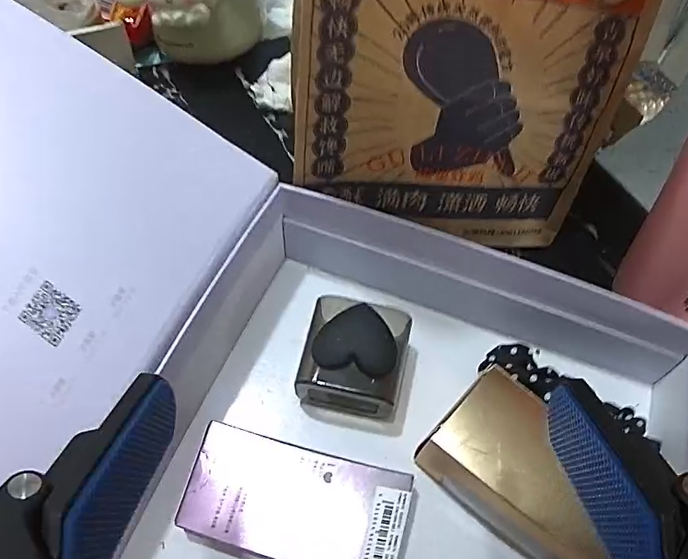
In this picture, how far from the camera is the pink carton at pixel column 294, row 510? Roughly is fine. -> 19 cm from the camera.
In this picture, how far from the camera is the brown paper bag at pixel column 483, row 13? Roughly is fine. -> 17 cm from the camera.
In this picture, how far from the camera is the black heart at pixel column 354, row 339? Roughly is fine. -> 21 cm from the camera.
In this picture, how far from the camera is the gold box at pixel column 512, row 478? Roughly is fine. -> 17 cm from the camera.
In this picture, how far from the camera is the spot at pixel column 507, row 177? Roughly is fine. -> 23 cm from the camera.
In this picture, how far from the camera is the open lavender gift box at pixel column 685, row 383? Roughly is fine. -> 20 cm from the camera.
Would you say the spot at pixel column 89, row 161 lies more than 30 cm from where the camera is? Yes or no? -> No.
Tell me the distance between the brown paper bag at pixel column 483, row 13 and the spot at pixel column 90, row 131. Roughly is fine. -> roughly 17 cm
